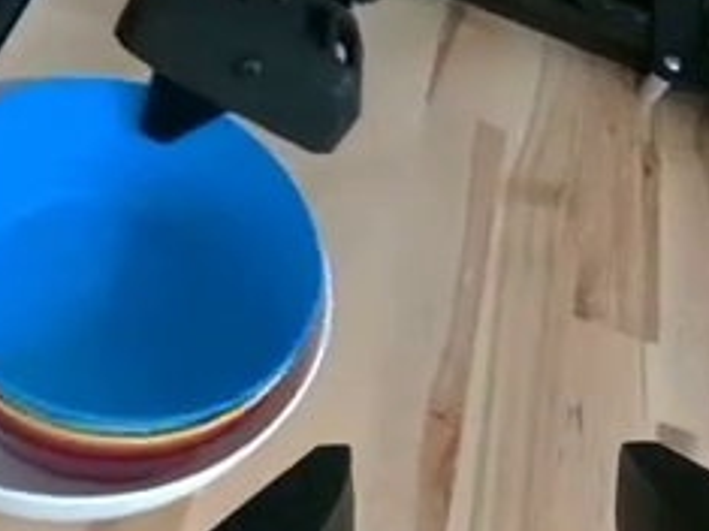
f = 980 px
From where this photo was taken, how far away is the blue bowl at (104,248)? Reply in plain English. From the lens, the blue bowl at (104,248) is about 33.5 cm away.
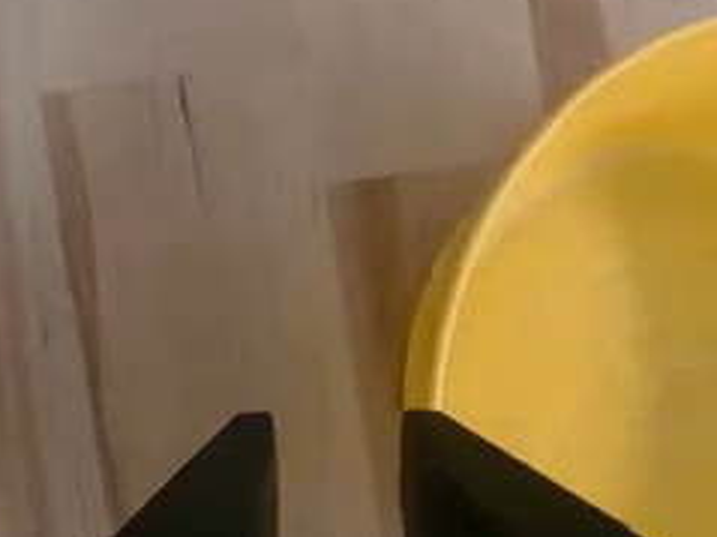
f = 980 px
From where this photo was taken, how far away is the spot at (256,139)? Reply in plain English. From the lens, the spot at (256,139) is about 17.1 cm away.
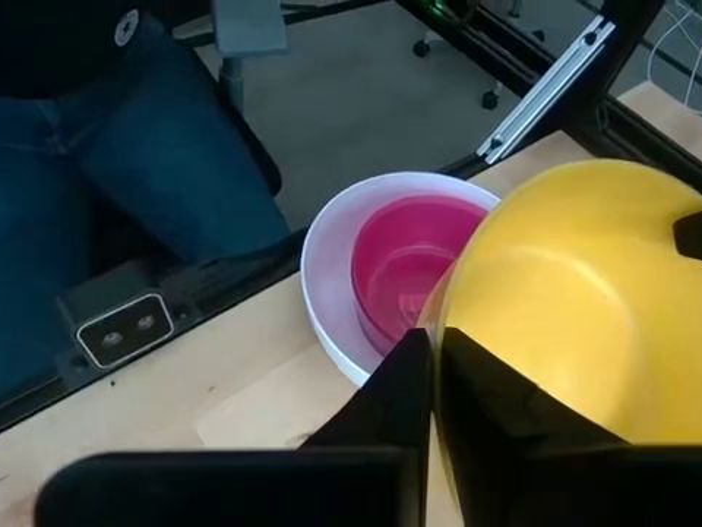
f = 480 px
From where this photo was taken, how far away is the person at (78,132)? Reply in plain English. From the lens, the person at (78,132) is about 63.6 cm away.
